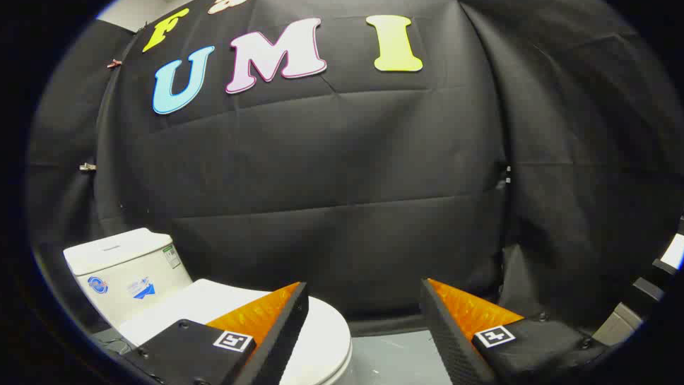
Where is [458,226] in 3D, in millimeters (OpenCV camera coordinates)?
(376, 130, 682)

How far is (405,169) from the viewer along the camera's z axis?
67.1 cm

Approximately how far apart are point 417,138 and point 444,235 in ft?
1.200

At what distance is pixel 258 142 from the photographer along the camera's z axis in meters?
0.686

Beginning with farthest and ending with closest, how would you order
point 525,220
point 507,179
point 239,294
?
point 507,179
point 525,220
point 239,294

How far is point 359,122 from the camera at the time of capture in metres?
0.666

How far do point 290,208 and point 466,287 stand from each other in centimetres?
70.7

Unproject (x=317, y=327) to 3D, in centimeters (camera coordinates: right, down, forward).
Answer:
(-4.9, 27.3, 34.3)

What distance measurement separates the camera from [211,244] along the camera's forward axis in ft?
2.375

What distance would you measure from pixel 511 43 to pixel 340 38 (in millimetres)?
610

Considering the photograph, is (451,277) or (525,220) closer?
(525,220)

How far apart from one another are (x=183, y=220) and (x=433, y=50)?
3.764 feet

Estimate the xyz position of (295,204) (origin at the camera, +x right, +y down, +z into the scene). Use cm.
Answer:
(-14.2, 4.2, 69.8)

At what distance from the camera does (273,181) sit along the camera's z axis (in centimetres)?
69.6

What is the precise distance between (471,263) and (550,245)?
30.0 centimetres

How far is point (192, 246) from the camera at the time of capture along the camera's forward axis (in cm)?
72.9

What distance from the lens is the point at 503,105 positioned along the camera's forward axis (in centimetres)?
60.3

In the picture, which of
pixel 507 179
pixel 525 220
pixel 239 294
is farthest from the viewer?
pixel 507 179

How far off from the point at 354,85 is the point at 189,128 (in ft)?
2.017

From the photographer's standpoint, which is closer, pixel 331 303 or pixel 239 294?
pixel 239 294

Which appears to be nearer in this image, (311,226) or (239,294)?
(239,294)

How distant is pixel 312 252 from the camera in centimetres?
71.0

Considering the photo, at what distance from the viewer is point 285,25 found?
631mm
